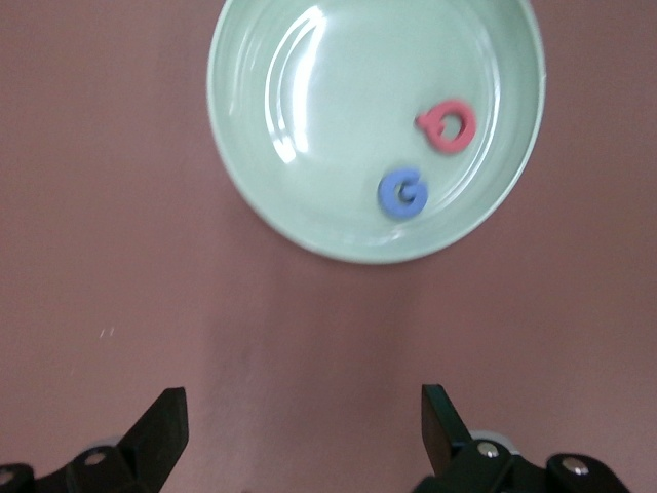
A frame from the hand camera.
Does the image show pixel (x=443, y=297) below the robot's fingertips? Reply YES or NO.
NO

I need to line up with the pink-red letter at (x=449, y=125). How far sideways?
right by 3.5 inches

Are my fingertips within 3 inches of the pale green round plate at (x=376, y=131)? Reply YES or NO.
NO

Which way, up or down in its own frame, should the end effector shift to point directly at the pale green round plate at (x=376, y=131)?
up

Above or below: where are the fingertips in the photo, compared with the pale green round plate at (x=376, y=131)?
below

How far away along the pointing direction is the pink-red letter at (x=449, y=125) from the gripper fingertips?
4.2 inches

